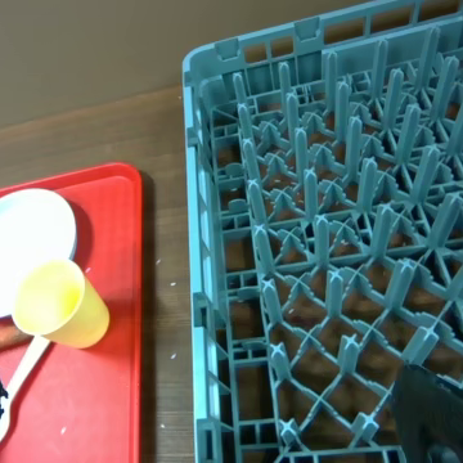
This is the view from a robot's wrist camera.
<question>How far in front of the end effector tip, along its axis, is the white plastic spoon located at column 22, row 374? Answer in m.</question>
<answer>0.263 metres</answer>
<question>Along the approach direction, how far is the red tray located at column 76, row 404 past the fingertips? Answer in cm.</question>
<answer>23.5 centimetres</answer>
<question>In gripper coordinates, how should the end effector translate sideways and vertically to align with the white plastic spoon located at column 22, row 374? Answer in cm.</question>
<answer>18.3 centimetres left, 25.0 centimetres down</answer>
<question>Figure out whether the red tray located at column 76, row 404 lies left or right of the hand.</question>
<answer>left</answer>
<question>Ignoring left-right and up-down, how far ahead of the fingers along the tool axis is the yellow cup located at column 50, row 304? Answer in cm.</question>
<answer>27.8 centimetres</answer>
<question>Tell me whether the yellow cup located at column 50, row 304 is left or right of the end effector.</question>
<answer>left</answer>
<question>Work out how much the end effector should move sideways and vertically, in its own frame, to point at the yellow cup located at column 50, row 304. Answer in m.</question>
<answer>0.146 metres left, 0.170 metres down</answer>
